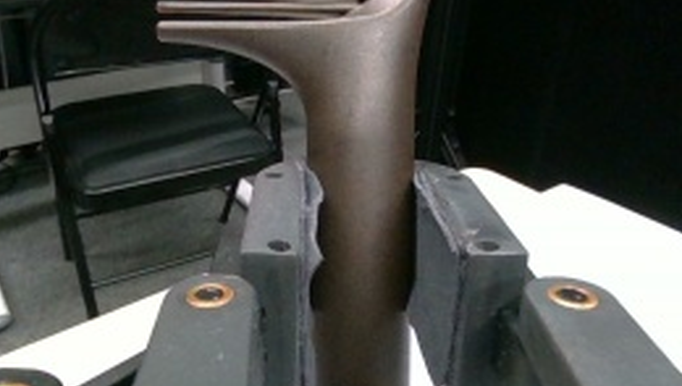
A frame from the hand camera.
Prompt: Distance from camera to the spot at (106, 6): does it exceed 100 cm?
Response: no

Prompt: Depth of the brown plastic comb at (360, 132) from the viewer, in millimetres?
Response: 98

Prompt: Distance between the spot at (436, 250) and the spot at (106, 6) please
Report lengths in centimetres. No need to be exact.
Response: 88

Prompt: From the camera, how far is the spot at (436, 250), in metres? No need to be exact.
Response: 0.09

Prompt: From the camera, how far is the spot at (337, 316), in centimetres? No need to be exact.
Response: 10

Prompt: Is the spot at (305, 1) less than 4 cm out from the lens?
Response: no

